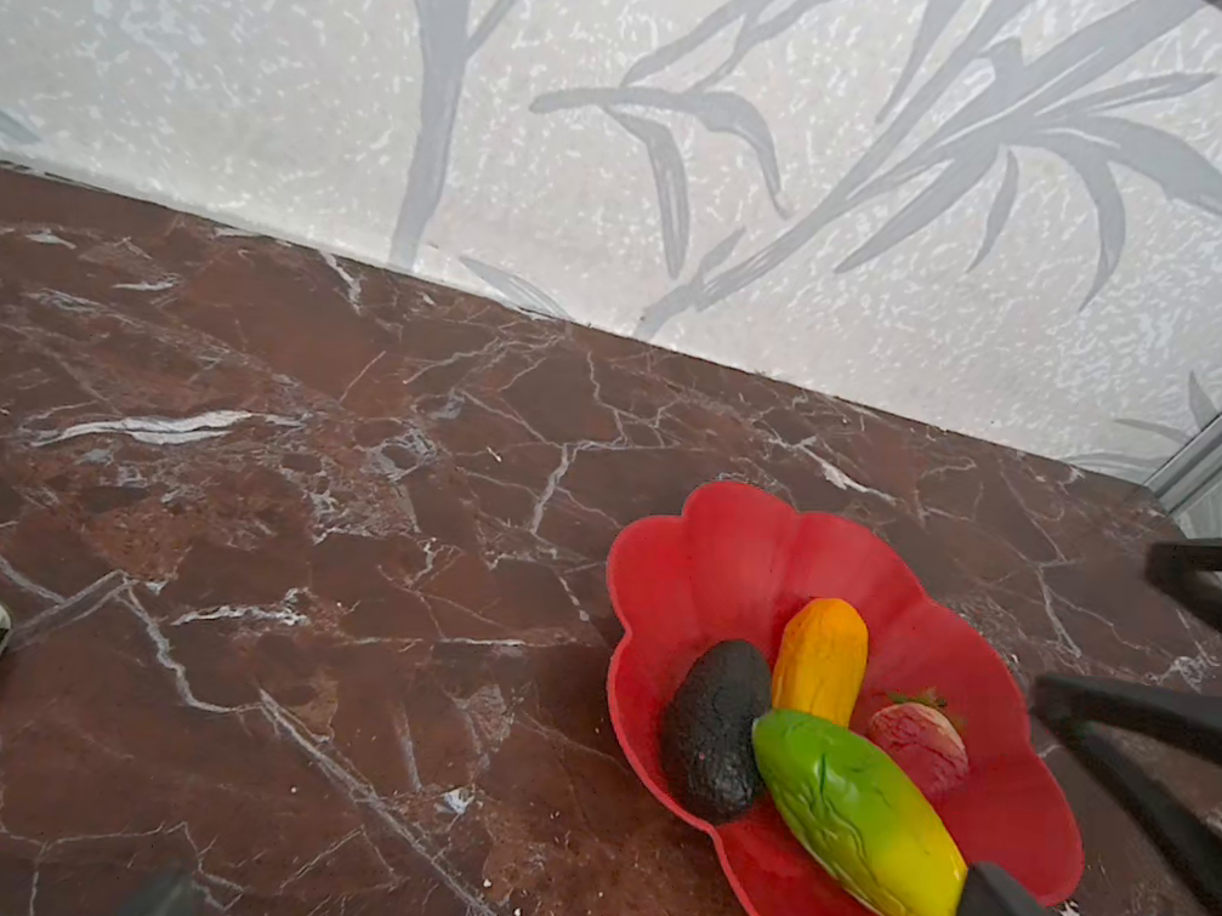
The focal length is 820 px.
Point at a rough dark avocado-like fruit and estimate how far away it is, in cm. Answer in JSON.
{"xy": [729, 682], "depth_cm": 37.9}
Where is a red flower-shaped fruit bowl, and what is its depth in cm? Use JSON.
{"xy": [714, 576], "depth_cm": 46.3}
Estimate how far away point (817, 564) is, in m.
0.490
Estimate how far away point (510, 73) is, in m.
0.546
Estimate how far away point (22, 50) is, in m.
0.504
